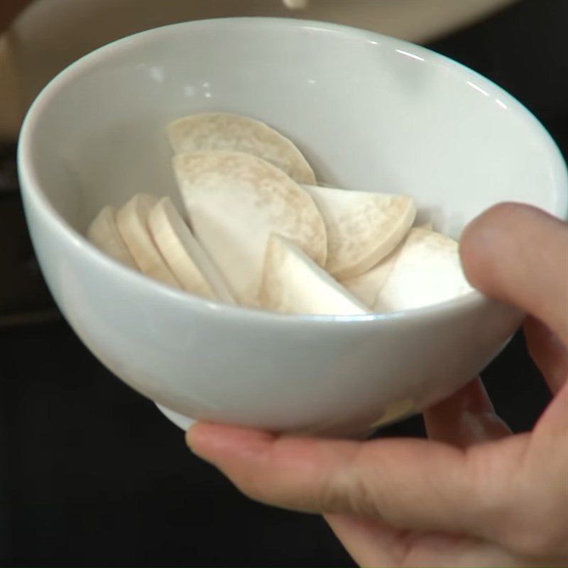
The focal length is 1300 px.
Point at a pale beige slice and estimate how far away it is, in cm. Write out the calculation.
Location: (245, 214)
Endpoints: (179, 154), (321, 265)
Size in pixels = √((321 − 179)² + (265 − 154)²) = 180 px
Real size ≈ 3.7 cm
Distance = focal length × real size / size in pixels = 1300 × 3.7 / 180 = 26.7 cm
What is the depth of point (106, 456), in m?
0.277
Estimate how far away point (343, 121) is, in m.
0.279
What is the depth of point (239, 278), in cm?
26.0
